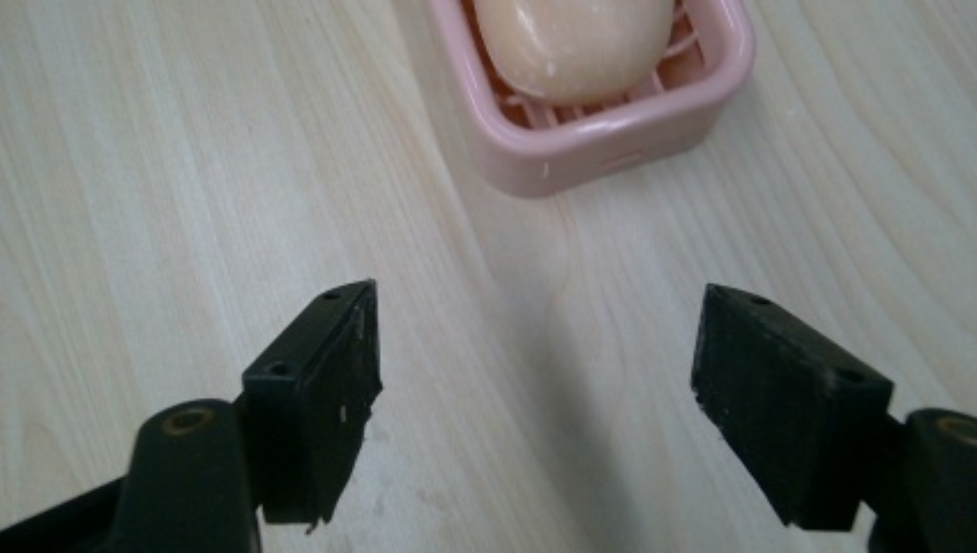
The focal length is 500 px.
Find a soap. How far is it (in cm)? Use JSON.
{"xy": [572, 40], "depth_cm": 13.3}
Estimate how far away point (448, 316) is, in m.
0.17
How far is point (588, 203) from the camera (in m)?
0.17
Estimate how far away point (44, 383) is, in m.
0.17
